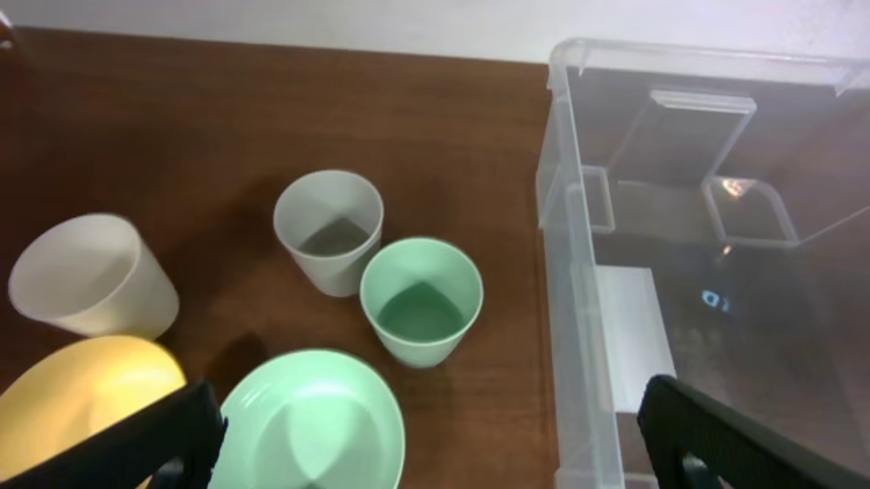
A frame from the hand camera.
(1) Could you work out how far sideways the hand has to go to line up with the yellow bowl at (x=110, y=374), in mm?
Solution: 232 mm to the left
(2) Tell me whether the plate at (x=316, y=433) is above or below the gripper axis in the wrist view, and how far. Measure in mm.
Solution: 184 mm down
(3) How far would my fingertips travel in a straight line to get to the container at (x=702, y=185), in mm?
Solution: 450 mm
(4) Which way must you shift to be aligned with the plate at (x=316, y=433): left or right?
Solution: Left
